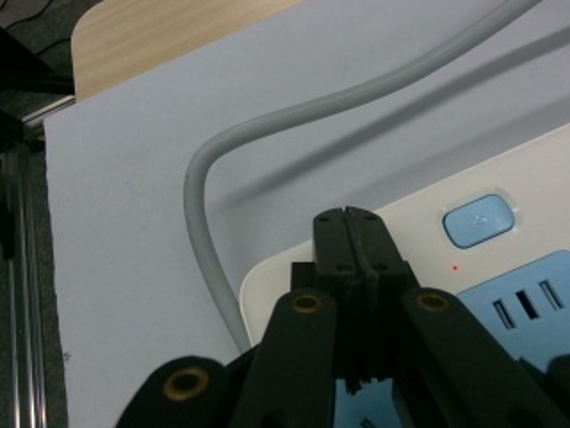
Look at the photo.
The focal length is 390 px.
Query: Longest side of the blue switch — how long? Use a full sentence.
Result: A ruler laid along the blue switch would read about 1.9 cm.
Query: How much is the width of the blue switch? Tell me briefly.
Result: The true width of the blue switch is 1.2 cm.
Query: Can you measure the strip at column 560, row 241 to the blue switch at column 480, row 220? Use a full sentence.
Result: From the strip to the blue switch it is 2.0 cm.
